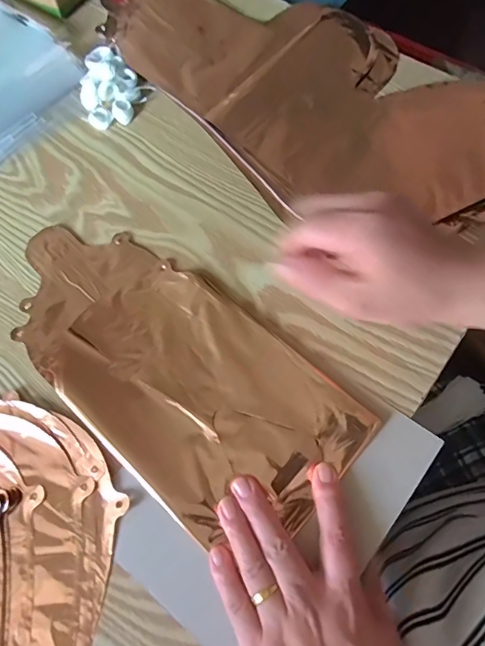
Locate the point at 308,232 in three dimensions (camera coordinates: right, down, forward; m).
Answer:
(0.039, -0.054, 0.274)

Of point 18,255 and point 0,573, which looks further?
point 18,255

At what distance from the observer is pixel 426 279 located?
259mm

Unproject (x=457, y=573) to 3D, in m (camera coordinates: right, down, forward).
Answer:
(0.156, 0.182, 0.332)

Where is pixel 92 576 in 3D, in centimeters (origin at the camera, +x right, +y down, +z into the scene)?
(-9.7, 16.4, 29.5)

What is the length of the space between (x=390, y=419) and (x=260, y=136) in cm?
26.8

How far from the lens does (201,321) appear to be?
0.353 metres

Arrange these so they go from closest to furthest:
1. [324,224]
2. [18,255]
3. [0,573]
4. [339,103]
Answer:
[324,224]
[0,573]
[18,255]
[339,103]

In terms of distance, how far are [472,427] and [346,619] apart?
1.056ft

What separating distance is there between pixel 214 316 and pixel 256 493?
13.2 cm

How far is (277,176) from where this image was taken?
15.79 inches

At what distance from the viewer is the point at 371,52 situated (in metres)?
0.460

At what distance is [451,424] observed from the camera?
1.686 ft

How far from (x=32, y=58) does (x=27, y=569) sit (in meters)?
0.462

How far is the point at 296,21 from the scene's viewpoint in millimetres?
475

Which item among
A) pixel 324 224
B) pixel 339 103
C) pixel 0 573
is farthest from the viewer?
pixel 339 103

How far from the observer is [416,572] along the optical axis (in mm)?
347

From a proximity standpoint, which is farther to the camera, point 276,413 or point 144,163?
point 144,163

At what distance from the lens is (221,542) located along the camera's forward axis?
29.4 cm

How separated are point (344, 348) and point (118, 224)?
0.713 feet

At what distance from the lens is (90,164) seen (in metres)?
0.421

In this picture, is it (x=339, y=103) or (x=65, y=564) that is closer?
(x=65, y=564)

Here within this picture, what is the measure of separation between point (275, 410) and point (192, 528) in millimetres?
95
